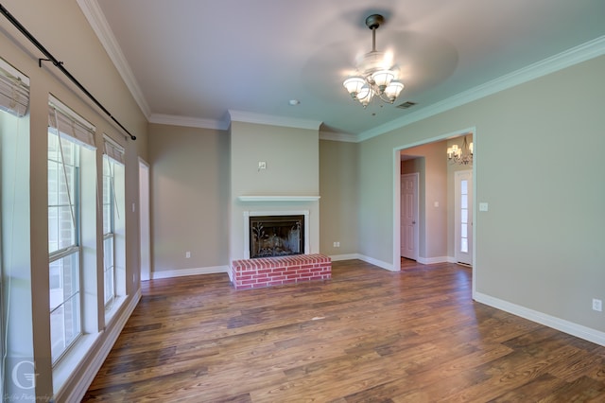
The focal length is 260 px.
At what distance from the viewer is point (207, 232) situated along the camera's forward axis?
192 inches

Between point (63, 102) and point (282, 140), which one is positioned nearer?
point (63, 102)

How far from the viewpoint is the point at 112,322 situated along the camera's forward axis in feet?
8.23

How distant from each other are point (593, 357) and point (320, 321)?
242 cm

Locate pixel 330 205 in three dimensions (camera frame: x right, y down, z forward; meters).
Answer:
(0.62, 0.09, 5.82)

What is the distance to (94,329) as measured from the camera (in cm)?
215

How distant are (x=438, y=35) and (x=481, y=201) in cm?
222

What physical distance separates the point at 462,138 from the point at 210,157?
5.19m

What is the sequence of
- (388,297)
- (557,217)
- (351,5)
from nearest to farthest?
1. (351,5)
2. (557,217)
3. (388,297)

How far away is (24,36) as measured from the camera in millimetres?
1271

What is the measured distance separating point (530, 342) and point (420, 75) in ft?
9.90

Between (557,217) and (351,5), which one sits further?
(557,217)

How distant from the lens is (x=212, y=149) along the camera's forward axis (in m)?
4.88

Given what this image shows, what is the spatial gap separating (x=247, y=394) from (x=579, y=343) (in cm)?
308

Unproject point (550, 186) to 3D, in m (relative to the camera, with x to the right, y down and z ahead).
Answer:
(2.68, -0.16, 2.82)

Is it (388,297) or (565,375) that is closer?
(565,375)

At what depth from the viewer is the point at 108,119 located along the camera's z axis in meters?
2.42

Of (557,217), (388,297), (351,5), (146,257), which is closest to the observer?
(351,5)

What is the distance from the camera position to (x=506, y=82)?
3.15m

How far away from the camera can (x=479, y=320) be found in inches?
117

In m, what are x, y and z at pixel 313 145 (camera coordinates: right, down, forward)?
(0.21, -1.07, 4.98)

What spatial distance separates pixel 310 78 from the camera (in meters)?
3.15

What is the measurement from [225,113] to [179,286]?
9.57 feet
